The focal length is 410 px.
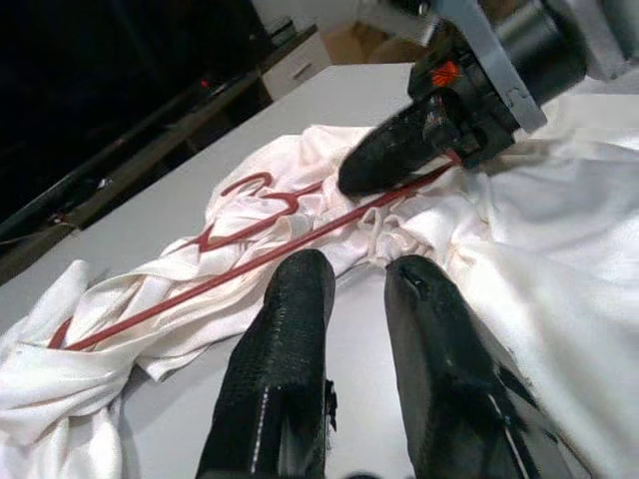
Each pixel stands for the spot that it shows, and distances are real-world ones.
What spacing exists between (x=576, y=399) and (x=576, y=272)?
5.9 centimetres

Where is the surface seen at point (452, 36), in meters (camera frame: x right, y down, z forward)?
(0.063, -0.099, 0.198)

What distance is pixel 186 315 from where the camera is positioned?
276 millimetres

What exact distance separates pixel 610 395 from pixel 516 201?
116mm

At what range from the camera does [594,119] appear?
259 millimetres

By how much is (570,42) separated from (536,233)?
0.088 metres

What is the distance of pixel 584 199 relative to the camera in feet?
0.671

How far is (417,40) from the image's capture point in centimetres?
20.2

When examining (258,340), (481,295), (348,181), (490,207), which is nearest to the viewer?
(258,340)

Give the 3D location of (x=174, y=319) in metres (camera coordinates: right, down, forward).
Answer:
(-0.101, 0.054, 0.276)

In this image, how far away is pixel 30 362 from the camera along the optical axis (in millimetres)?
260

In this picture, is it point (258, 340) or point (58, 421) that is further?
point (58, 421)

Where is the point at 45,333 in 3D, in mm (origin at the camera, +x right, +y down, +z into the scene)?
(-265, 90, 387)

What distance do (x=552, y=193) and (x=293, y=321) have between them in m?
0.198

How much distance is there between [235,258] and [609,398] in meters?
0.231

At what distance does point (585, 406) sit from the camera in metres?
0.134

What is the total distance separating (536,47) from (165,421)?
28.4 cm

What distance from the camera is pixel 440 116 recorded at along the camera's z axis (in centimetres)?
20.3

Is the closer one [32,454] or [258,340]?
[258,340]

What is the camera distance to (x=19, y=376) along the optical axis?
25.5cm

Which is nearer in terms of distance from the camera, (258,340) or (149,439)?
(258,340)

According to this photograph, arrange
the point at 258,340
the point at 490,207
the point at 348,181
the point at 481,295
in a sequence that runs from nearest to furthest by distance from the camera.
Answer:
the point at 258,340 → the point at 481,295 → the point at 490,207 → the point at 348,181

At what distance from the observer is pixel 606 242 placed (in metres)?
0.180
